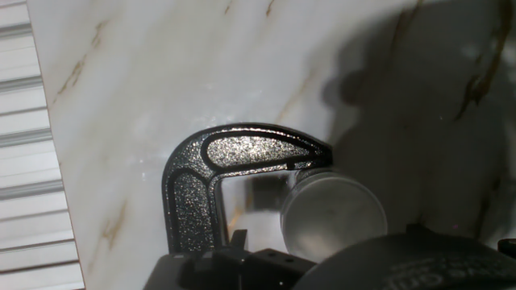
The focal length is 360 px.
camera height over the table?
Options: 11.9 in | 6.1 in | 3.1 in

11.9 in

